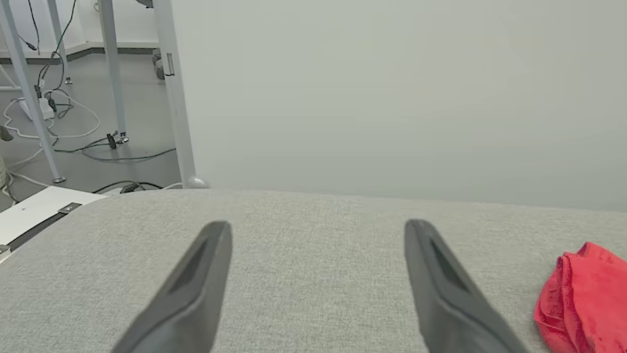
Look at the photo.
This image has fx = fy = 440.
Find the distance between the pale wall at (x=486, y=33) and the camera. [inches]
23.0 inches

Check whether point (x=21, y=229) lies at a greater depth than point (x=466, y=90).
yep

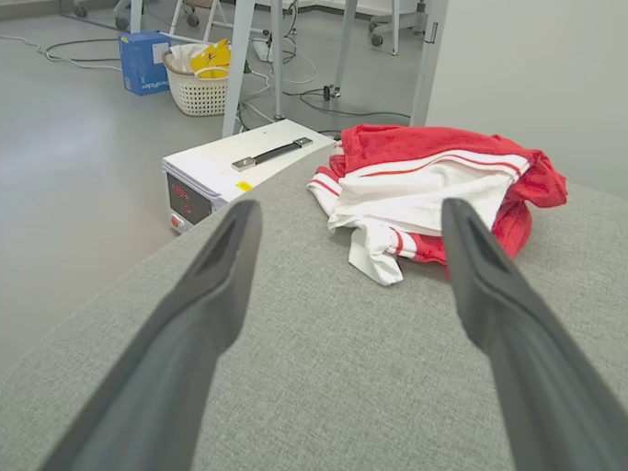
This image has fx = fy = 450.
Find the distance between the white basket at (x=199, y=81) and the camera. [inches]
56.6 inches

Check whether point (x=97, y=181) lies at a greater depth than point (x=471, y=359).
yep

